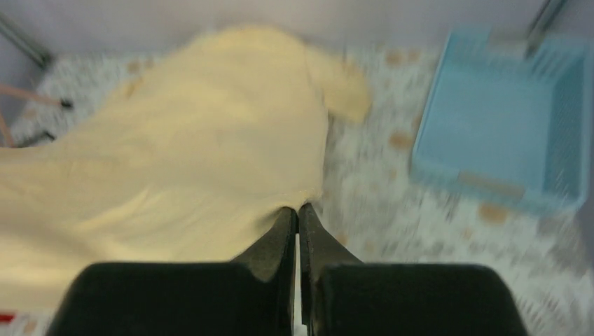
From where this photo was taken, how far away is the spot at pixel (441, 192), in metres? Tell me briefly. Answer: Around 0.479m.
What depth would a depth sensor at the camera report for the spot at pixel (579, 143), in metres? Tell me briefly. Answer: The camera is 0.401m from the spot at pixel (579, 143).
The spot at pixel (127, 166) — depth, in metres? Tell me briefly. Answer: Around 0.477m.
Please compute the straight-line distance between the spot at pixel (441, 192) and the spot at pixel (443, 96). I need it in metres. Tell me briefly. Answer: Around 0.192m.
What's the as-the-crow-flies distance from the spot at pixel (574, 264) to the spot at pixel (356, 45), in metres? Tell me briefly. Answer: Roughly 0.533m.
Distance from the spot at pixel (136, 297) to the spot at pixel (127, 166), in metres? Tell me briefly. Answer: Looks like 0.514m.
Looking at this photo, what's the depth of the spot at pixel (356, 45), in metres? Tell me briefly. Answer: It's roughly 0.656m from the lens.
How far into the scene is the spot at pixel (136, 297), counting from the camera, in metres? Tell me briefly. Answer: It's 0.031m away.
